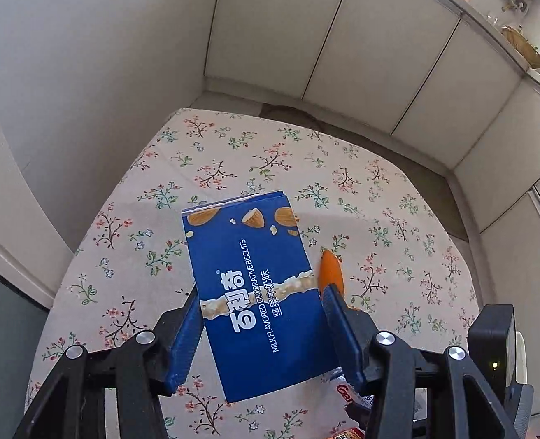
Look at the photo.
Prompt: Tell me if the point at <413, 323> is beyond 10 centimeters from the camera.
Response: yes

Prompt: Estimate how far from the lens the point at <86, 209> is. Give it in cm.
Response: ~40.7 centimeters

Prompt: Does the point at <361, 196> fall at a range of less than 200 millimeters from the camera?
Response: no

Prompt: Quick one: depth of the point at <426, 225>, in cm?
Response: ~39.5 centimeters

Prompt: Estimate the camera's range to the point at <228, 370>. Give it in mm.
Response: ~92 millimeters

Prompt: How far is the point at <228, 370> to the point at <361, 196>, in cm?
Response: ~34.3 centimeters

